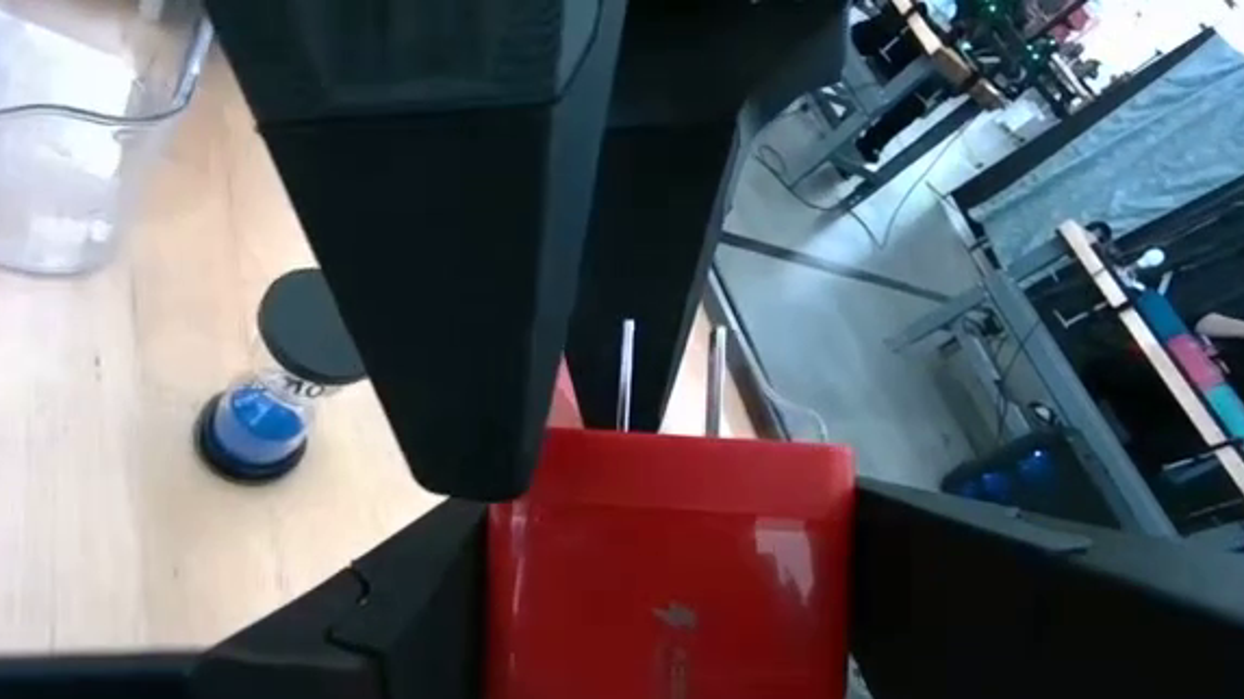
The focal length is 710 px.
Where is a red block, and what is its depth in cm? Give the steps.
Position in the image: (669, 550)
Endpoints: (488, 603), (846, 621)
Size in pixels = sqrt((846 - 488)^2 + (621 - 603)^2) = 358 px
Physical size ≈ 4.3 cm
Depth = focal length * physical size / size in pixels = 710 * 4.3 / 358 = 8.5 cm
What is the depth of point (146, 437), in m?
0.29
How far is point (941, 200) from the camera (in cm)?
483.7
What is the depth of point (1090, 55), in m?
4.07
